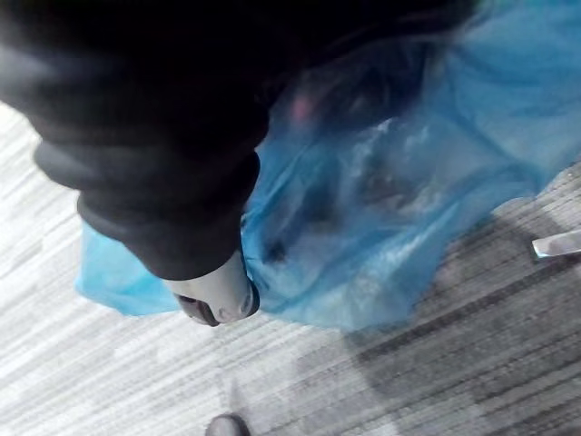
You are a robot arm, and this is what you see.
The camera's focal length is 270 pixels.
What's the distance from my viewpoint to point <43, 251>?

32.2in or so.

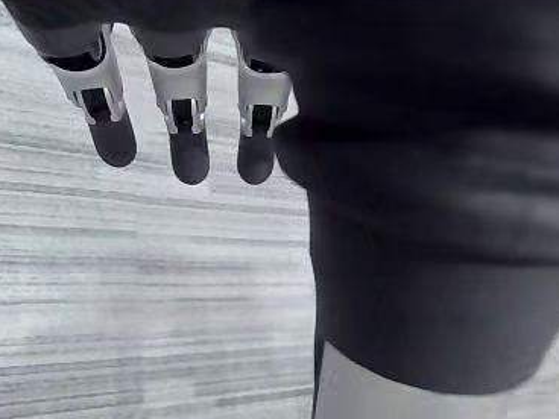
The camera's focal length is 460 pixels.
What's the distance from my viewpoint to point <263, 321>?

26.3in or so.

